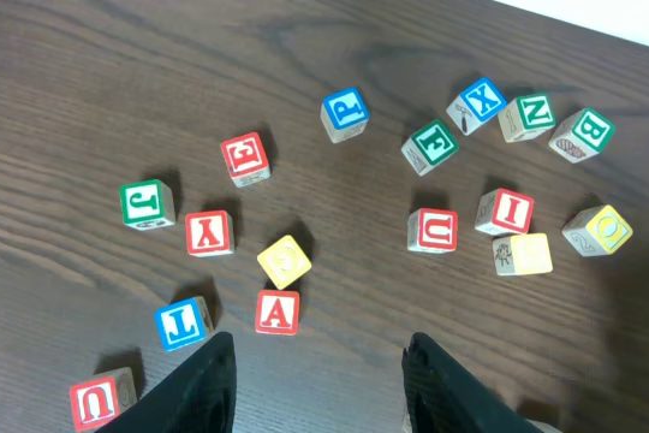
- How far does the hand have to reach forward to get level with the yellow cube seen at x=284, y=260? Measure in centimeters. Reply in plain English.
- In the gripper's forward direction, the gap from the tips to the yellow cube seen at x=284, y=260 measures 17.3 centimeters.
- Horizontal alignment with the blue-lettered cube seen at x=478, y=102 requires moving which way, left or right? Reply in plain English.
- From the hand's current position, the blue-lettered cube seen at x=478, y=102 is to the right.
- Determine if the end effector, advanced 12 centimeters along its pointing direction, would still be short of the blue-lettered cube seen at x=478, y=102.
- Yes.
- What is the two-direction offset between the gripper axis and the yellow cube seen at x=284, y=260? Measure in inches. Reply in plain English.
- To center the yellow cube seen at x=284, y=260 on the tool axis, the gripper moves 1.0 inches to the left and 3.2 inches down.
